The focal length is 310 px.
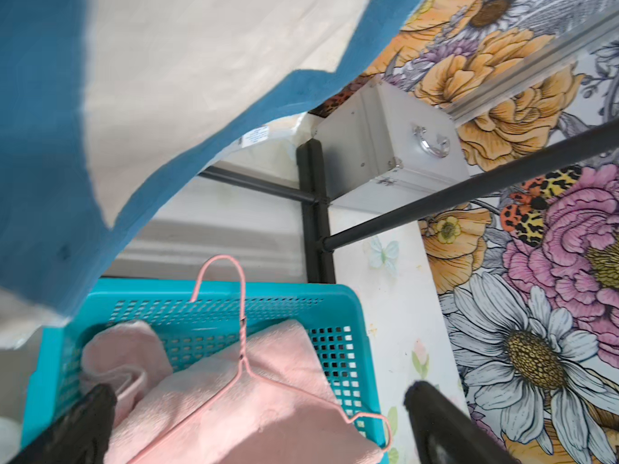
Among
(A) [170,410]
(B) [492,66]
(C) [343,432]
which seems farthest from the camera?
(B) [492,66]

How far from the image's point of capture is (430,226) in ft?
2.776

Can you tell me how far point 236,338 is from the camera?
0.403m

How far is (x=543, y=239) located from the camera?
0.681 metres

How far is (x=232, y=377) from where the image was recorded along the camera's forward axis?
1.063 feet

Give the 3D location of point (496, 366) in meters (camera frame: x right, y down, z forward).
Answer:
(0.395, 0.271, 0.731)

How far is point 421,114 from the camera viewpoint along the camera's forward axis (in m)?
0.593

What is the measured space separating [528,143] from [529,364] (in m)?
0.422

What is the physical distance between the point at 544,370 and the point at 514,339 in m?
0.064

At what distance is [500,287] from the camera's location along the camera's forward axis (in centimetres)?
73.0

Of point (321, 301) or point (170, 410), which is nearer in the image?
point (170, 410)

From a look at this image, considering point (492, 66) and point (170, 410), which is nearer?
point (170, 410)

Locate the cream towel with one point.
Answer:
[193, 35]

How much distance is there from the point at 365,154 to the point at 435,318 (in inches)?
16.15

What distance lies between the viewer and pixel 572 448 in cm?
64.2

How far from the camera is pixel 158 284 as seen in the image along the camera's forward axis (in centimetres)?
26.0

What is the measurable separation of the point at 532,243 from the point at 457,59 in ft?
1.232

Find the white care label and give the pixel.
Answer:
(255, 135)

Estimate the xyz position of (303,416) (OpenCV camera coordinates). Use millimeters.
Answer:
(-10, 216, 388)
